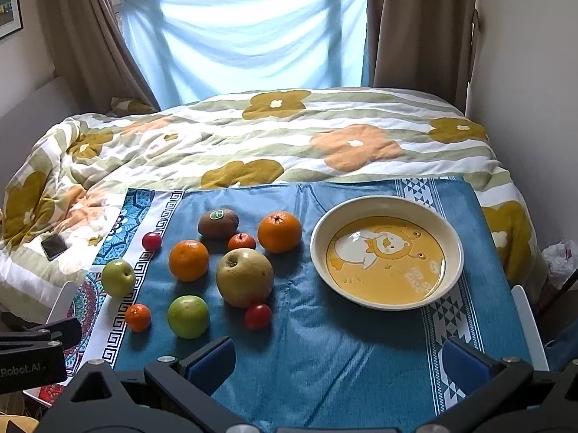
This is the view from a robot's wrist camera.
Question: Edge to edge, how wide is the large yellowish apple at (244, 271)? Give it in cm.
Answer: 7.0 cm

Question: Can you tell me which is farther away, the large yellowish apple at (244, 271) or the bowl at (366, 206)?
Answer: the bowl

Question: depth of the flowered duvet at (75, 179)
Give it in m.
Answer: 0.917 m

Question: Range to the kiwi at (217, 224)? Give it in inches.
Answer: 18.1 in

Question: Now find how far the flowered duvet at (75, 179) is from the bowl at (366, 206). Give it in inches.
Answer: 45.8 in

